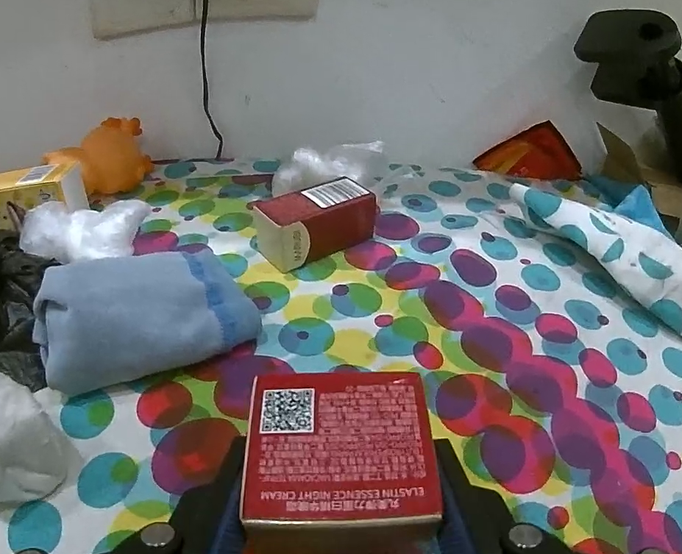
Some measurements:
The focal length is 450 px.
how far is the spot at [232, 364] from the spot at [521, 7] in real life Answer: Around 12.4 in.
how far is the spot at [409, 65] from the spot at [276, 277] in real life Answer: Around 7.7 in.
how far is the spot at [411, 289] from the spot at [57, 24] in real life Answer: Around 13.3 in.
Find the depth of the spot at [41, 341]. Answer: I'd estimate 6.3 in.
